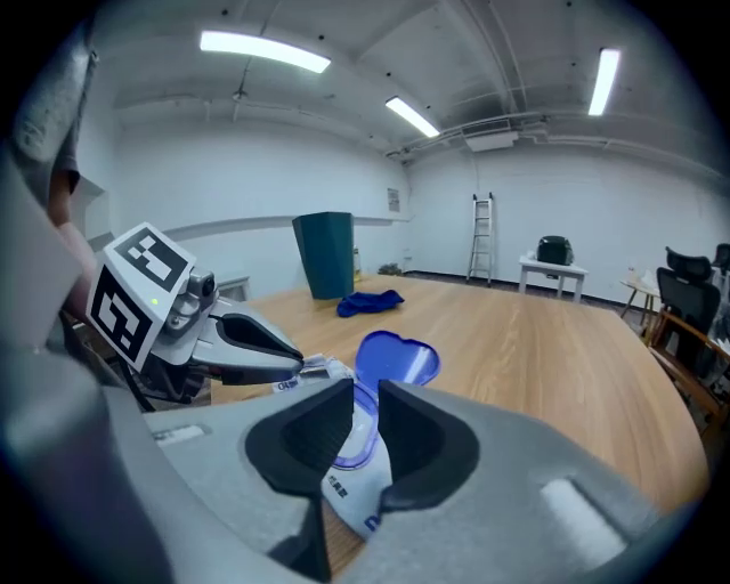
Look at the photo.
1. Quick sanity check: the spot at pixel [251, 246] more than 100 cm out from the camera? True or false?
true
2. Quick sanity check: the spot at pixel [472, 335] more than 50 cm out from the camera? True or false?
false
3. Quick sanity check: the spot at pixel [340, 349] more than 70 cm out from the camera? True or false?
false
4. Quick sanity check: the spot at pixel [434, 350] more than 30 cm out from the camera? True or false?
false
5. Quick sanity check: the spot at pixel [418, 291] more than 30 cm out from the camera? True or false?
true
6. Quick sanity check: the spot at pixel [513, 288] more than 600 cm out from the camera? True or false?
false
